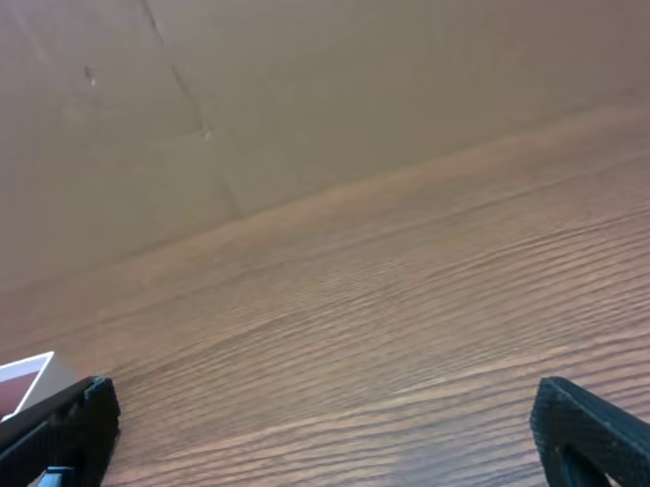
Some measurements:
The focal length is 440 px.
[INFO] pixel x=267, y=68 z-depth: 54 cm.
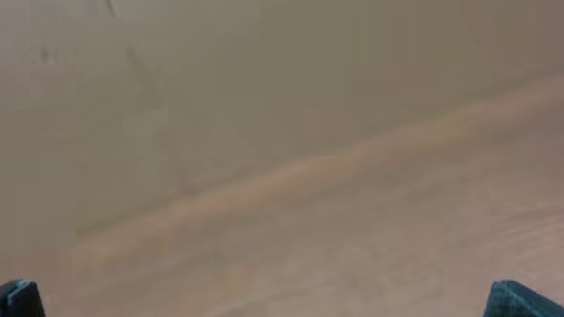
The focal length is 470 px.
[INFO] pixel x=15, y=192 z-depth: 62 cm.
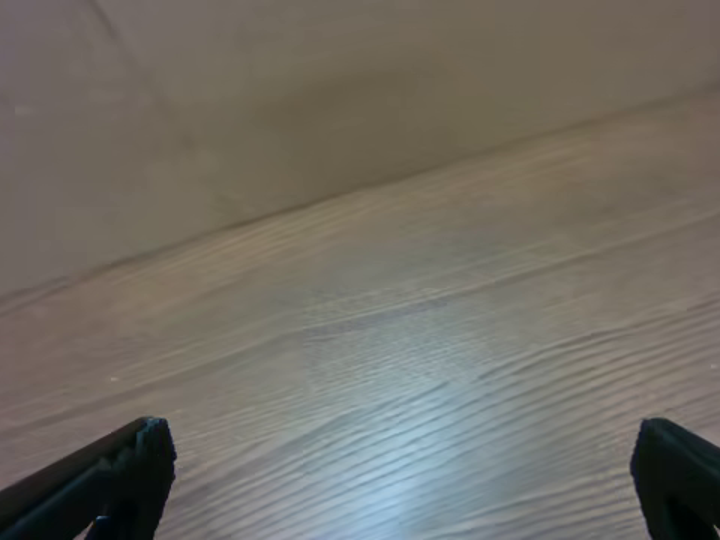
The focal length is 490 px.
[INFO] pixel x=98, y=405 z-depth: 53 cm.
